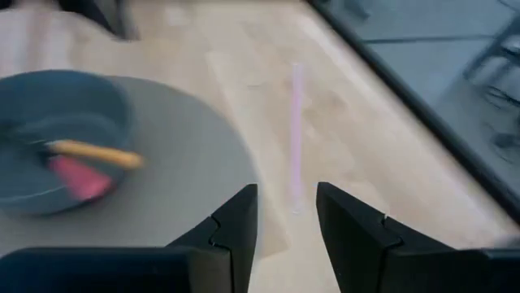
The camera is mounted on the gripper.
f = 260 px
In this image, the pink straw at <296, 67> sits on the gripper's right.
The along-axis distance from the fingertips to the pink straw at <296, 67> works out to 41.9 centimeters.
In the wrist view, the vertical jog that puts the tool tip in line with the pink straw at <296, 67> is 2.4 centimeters up.
